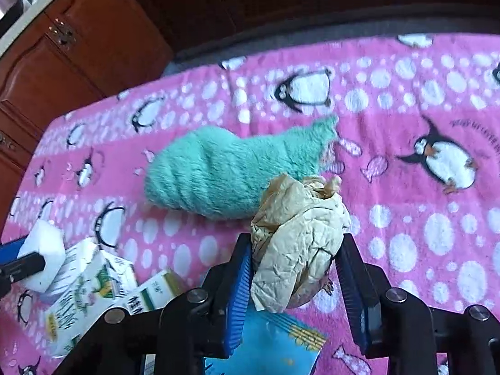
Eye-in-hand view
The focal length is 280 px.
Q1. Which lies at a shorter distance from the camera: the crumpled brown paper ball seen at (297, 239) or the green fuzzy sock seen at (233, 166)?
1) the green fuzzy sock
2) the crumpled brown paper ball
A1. 2)

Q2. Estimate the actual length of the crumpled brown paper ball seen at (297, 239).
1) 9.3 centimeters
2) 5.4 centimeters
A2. 2)

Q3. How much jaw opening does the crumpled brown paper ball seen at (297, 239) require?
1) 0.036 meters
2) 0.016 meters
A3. 1)

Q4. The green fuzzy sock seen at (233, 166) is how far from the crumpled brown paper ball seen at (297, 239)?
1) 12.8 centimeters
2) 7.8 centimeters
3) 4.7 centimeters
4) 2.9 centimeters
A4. 2)

